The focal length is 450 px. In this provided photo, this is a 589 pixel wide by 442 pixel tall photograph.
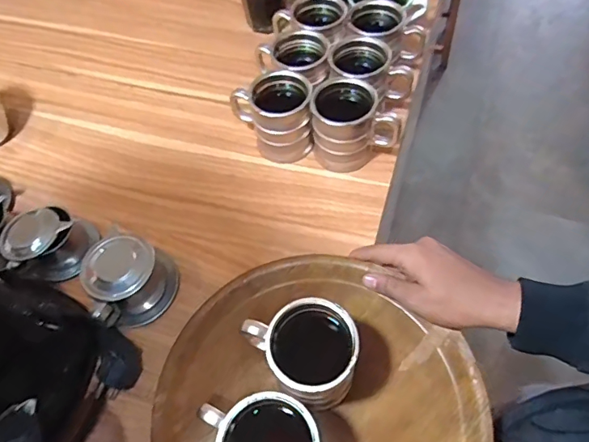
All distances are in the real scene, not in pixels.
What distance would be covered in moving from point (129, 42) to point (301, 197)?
41.8 centimetres

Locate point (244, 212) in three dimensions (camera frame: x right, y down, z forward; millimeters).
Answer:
(-60, -10, 547)

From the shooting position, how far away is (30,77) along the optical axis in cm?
70.7

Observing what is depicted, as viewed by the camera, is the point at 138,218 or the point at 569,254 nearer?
the point at 138,218

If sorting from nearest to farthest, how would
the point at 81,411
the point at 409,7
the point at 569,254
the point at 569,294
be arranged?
the point at 569,294 < the point at 81,411 < the point at 409,7 < the point at 569,254

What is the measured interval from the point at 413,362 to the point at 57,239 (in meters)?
0.392

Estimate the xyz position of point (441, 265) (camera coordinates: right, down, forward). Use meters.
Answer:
(0.137, 0.042, 0.424)

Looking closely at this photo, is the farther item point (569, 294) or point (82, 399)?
point (82, 399)

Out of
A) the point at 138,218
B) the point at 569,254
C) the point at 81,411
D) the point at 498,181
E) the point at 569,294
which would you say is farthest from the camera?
the point at 498,181

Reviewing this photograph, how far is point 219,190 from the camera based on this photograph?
570 millimetres

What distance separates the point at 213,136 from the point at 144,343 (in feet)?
0.937

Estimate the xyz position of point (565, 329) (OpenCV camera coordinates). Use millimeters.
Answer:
(230, 92, 385)

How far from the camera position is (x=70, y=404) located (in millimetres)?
445

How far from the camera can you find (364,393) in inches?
16.98

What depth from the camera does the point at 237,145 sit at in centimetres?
60.4

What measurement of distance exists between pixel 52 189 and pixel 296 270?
0.347 meters

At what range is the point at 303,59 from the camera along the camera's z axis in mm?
610

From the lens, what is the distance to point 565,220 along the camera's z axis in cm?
161.9

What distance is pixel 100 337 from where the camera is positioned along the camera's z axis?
0.445 m

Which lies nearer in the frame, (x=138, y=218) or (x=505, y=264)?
(x=138, y=218)

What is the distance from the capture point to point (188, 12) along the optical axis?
761mm

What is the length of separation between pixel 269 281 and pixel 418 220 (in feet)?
4.262

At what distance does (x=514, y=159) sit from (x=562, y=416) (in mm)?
1735
